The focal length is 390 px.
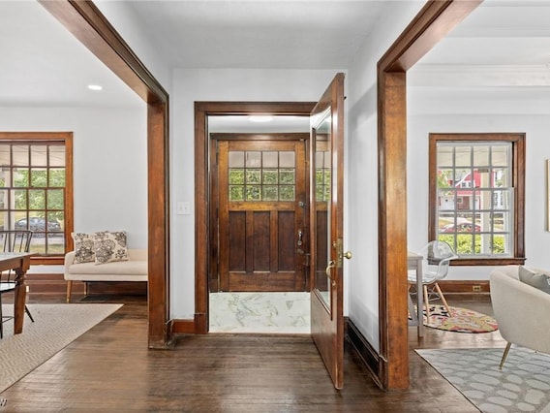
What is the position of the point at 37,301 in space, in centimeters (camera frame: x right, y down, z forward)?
(-297, 119, 480)

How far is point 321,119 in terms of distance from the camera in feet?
9.96

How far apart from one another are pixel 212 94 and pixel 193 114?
26 centimetres

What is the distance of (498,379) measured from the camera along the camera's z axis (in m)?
2.72

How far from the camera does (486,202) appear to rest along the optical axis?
17.3ft

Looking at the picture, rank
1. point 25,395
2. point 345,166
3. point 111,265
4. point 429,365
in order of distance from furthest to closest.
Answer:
1. point 111,265
2. point 345,166
3. point 429,365
4. point 25,395

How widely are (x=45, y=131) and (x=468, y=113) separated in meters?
5.58

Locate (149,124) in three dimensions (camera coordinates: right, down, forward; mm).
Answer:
(-1057, -689, 3270)

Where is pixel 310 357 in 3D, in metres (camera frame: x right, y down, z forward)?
(0.27, 1.17, 3.06)

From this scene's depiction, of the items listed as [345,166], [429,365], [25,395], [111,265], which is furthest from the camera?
[111,265]

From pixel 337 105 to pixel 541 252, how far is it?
4.23 meters

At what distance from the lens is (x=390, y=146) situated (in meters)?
2.53

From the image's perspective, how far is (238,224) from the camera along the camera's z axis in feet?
18.0

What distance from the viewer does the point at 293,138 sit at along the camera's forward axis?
5457 mm

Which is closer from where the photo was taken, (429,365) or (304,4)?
(304,4)

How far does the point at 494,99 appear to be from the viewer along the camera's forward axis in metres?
4.93

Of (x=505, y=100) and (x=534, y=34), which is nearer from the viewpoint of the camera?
(x=534, y=34)

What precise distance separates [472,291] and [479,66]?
273cm

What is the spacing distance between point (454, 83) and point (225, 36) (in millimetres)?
2563

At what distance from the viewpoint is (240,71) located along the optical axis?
3.65 metres

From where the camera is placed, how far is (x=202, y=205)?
362 cm

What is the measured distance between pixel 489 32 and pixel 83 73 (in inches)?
143

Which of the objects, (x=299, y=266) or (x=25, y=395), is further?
(x=299, y=266)
